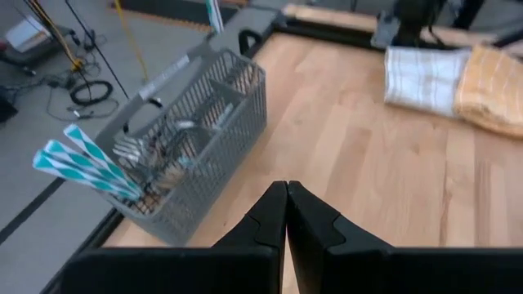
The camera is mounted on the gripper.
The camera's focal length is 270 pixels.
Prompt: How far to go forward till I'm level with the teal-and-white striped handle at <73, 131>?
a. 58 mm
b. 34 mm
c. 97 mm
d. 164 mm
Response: d

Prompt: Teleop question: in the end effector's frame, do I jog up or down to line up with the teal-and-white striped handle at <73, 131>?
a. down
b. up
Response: a

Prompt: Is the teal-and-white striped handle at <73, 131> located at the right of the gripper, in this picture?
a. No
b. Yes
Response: a

